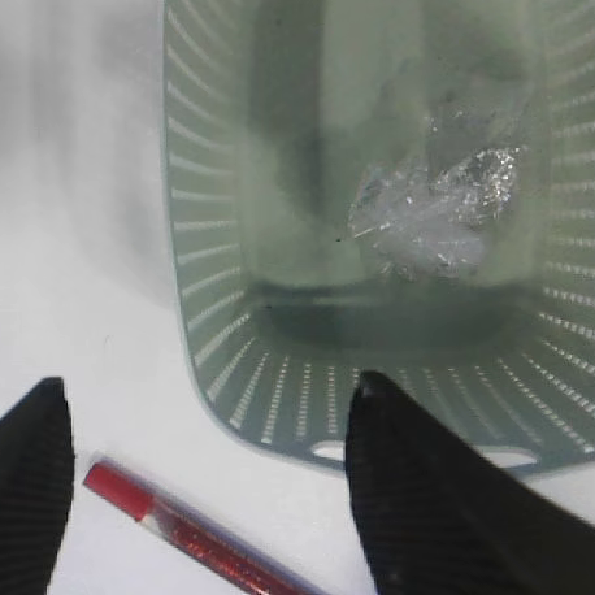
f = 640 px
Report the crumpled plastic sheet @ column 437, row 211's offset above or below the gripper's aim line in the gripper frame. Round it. 2 cm down
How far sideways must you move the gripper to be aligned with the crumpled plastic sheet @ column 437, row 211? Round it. 10 cm to the right
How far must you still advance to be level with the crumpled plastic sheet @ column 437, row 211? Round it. 16 cm
